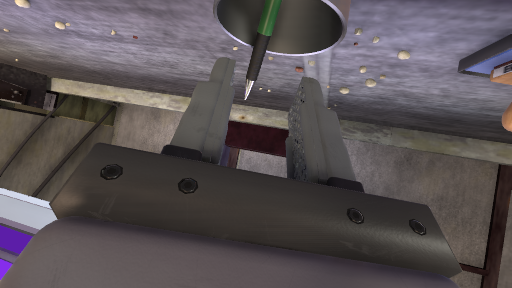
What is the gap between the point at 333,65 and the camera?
400mm

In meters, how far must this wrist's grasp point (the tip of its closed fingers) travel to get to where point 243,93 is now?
0.57

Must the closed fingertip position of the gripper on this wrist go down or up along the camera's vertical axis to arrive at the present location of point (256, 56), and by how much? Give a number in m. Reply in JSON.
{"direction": "up", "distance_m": 0.030}

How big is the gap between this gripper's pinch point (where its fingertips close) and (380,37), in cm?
21.9

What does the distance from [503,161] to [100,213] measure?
3.115 feet

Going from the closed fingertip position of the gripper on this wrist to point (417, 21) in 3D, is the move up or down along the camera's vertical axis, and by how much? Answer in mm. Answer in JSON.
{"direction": "up", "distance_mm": 89}

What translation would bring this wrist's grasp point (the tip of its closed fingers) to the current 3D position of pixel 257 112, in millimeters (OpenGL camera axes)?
(0, 73, -708)

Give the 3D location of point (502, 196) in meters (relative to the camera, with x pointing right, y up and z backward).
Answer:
(1.123, -0.239, -1.170)

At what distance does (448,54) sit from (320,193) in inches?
13.24

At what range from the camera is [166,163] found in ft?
0.21

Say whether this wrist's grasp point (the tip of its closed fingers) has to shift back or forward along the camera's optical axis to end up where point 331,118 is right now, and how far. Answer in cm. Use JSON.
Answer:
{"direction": "back", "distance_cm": 3.4}

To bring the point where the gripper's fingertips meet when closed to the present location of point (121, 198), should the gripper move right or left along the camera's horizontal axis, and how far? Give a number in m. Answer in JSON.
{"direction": "left", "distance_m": 0.034}

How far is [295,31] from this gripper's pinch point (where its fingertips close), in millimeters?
66

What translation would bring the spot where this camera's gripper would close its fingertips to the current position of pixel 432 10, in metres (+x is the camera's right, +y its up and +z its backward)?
(0.156, 0.089, -0.083)

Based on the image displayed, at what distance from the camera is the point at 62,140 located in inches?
53.45

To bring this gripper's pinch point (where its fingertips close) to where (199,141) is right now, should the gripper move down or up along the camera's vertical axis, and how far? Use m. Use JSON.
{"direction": "down", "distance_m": 0.031}

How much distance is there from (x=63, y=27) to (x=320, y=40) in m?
0.47

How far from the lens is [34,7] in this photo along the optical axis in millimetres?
395

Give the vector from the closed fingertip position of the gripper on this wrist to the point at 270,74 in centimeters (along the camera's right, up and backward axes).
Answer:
(2.4, 10.4, -35.1)

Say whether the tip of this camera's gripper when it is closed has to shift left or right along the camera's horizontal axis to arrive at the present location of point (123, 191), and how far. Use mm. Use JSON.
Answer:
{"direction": "left", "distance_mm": 34}
